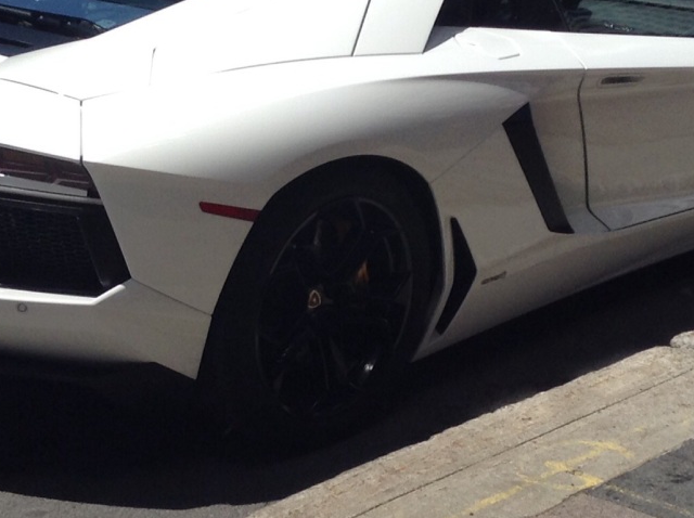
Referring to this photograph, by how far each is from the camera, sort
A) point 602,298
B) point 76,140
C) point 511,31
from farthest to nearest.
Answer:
point 602,298 > point 511,31 > point 76,140

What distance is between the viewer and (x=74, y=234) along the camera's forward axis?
3.99 meters

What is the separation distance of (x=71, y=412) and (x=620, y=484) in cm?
152

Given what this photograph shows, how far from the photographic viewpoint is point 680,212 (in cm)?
551

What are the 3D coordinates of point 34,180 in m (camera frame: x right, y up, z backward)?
(-0.71, 0.18, -3.96)

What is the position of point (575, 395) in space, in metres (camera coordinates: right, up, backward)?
(0.61, -0.36, -4.75)

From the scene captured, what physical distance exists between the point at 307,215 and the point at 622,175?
1353 millimetres

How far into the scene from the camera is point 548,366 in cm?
531

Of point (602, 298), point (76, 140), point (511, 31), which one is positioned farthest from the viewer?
point (602, 298)

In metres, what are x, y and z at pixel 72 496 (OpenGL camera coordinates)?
(-0.68, -0.59, -4.33)

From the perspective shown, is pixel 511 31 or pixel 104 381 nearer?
pixel 104 381

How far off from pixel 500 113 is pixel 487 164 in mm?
143

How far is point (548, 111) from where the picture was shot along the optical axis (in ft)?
16.1

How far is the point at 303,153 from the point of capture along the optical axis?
4.19m

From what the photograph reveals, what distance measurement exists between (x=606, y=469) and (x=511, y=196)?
896 millimetres

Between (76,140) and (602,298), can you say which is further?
(602,298)

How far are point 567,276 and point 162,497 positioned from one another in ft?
4.91

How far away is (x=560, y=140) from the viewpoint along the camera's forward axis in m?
4.97

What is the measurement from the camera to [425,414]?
4927 millimetres

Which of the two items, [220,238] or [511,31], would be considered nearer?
[220,238]

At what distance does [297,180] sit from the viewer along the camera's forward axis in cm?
424

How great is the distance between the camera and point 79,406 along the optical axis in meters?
4.81

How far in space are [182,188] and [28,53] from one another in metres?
0.62
